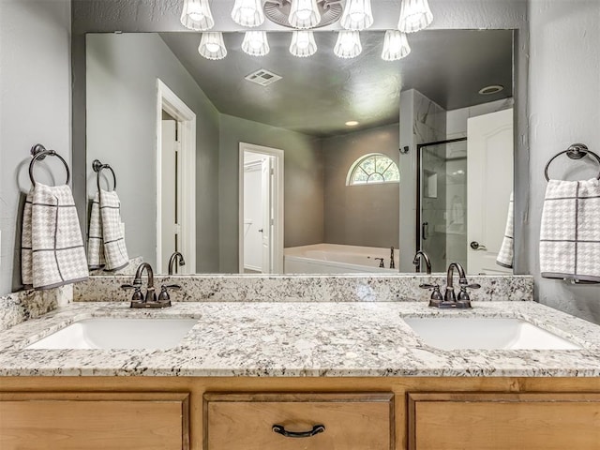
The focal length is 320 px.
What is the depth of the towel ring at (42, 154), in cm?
123.0
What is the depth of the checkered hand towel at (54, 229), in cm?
118.6
